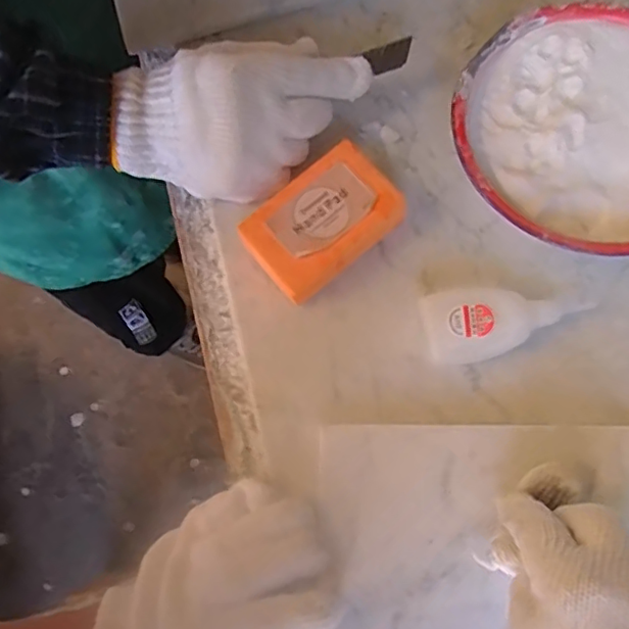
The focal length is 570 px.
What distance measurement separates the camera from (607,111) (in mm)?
358

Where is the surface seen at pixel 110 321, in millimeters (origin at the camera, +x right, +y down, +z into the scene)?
(-348, 11, 977)

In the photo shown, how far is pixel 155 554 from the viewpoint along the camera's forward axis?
1.160 feet

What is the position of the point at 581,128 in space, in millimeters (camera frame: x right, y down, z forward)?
(166, -116, 357)

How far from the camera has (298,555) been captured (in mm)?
308

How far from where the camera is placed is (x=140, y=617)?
336 millimetres

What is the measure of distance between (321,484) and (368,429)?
41mm

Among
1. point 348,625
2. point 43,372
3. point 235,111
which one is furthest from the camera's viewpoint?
point 43,372

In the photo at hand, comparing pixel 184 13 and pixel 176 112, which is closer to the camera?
pixel 176 112

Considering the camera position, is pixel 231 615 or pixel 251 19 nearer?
pixel 231 615

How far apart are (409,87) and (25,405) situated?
1077 millimetres

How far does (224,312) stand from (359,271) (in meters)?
0.09

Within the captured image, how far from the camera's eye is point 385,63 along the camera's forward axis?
15.12 inches

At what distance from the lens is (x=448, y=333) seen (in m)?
0.34

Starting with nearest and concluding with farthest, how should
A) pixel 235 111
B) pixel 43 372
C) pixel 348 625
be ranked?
pixel 348 625, pixel 235 111, pixel 43 372

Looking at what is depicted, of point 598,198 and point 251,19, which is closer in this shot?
point 598,198

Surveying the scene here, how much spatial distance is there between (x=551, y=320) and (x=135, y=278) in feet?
2.36

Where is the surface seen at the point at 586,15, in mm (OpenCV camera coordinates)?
(177, -195, 373)

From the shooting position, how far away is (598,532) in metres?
0.26

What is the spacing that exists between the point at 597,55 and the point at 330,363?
261mm

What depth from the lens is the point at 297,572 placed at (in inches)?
12.17

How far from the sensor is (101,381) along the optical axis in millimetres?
1219

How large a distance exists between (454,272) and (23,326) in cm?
113.2
